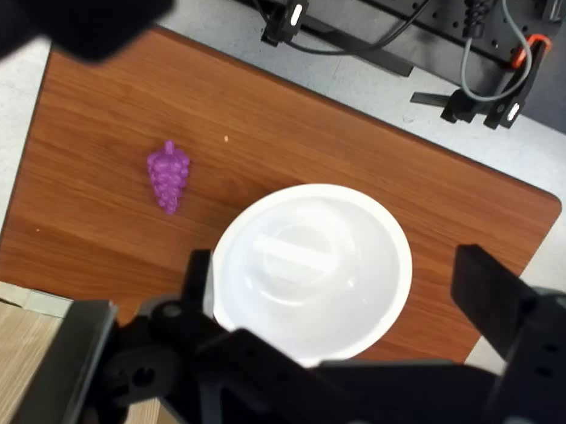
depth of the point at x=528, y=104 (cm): 53.5
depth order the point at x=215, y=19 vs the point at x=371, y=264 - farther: point at x=215, y=19
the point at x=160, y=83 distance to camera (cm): 43.4
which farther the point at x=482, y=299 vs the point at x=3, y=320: point at x=3, y=320
